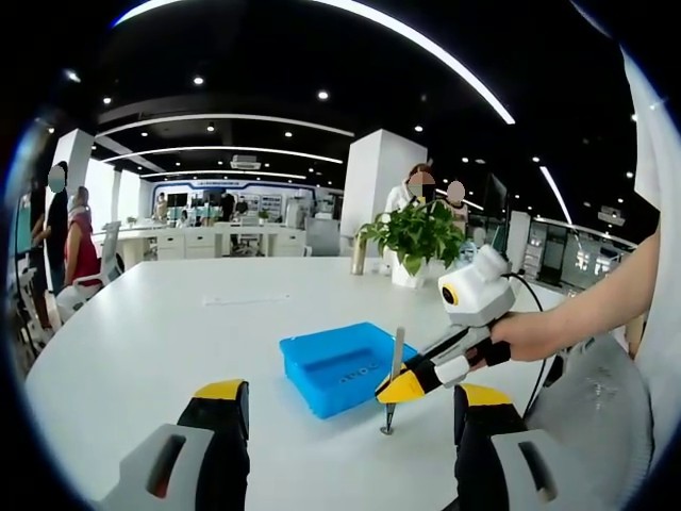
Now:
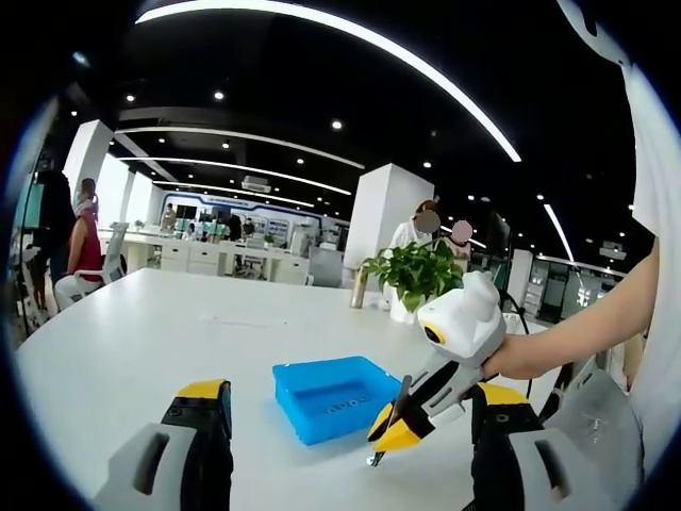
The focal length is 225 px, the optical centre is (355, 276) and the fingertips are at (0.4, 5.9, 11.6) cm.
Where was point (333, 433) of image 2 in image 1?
[346, 404]
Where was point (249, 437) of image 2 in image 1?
[263, 417]
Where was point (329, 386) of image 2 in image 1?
[338, 356]
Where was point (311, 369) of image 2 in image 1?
[318, 340]
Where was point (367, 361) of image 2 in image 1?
[374, 327]
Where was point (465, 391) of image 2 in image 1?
[473, 345]
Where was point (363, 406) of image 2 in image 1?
[373, 373]
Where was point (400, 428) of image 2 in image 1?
[411, 396]
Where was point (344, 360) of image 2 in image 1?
[350, 328]
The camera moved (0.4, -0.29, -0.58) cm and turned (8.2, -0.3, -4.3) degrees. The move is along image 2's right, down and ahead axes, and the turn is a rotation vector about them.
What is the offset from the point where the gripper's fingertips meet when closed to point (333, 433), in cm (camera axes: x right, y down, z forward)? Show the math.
In image 1: (346, 404)
Lens distortion: too large to triangulate
Estimated depth ≈ 22.6 cm
Right of the camera ≈ -2.7 cm
Down from the camera ≈ 19.2 cm
From the fingertips = (right, down, depth) - fingertips = (-2.7, 19.2, 22.6) - (0.4, 5.9, 11.6) = (-3.1, 13.3, 11.0) cm
If I closed now, would that point be between the fingertips? no
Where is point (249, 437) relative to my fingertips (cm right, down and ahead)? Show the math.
In image 1: (263, 417)
Lens distortion: too large to triangulate
Estimated depth ≈ 19.7 cm
Right of the camera ≈ -12.7 cm
Down from the camera ≈ 19.2 cm
From the fingertips = (right, down, depth) - fingertips = (-12.7, 19.2, 19.7) - (0.4, 5.9, 11.6) = (-13.1, 13.3, 8.1) cm
If I closed now, would that point be between the fingertips? no
